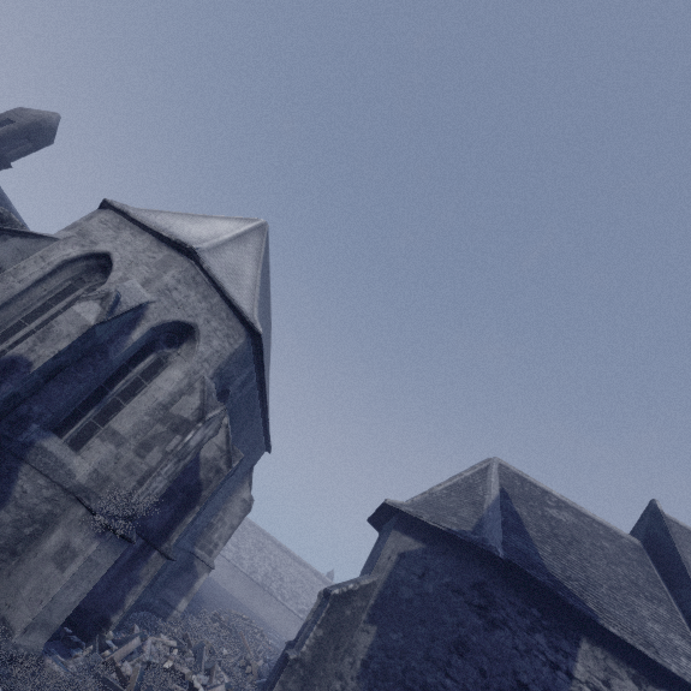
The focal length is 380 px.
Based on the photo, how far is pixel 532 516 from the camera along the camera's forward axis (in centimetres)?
1359

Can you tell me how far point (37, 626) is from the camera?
20.8 ft

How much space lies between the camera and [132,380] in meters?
8.81

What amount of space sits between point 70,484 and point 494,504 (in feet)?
39.7

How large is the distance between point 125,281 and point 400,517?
441 inches

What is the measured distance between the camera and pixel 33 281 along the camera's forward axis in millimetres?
8222

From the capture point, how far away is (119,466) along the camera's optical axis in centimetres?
811

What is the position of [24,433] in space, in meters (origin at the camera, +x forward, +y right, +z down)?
(7.04, -6.05, 1.64)

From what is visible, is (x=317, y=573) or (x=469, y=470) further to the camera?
(x=317, y=573)

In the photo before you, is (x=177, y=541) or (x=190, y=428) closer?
(x=190, y=428)

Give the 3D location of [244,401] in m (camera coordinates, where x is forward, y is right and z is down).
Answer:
(12.83, -3.42, 1.87)

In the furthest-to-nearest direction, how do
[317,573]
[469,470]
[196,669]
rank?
[317,573], [469,470], [196,669]

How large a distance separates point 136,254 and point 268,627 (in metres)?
52.7

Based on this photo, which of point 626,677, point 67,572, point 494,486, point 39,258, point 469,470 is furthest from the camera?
point 469,470

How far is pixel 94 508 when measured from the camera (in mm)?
7333

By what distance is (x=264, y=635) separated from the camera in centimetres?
3094

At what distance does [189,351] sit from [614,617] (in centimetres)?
1313

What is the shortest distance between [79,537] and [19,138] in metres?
19.1

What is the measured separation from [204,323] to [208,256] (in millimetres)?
1840

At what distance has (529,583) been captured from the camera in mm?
11020

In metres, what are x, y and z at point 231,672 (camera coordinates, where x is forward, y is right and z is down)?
(14.99, -4.42, 12.50)

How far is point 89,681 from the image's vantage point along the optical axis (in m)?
6.60

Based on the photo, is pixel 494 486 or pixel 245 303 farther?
pixel 494 486
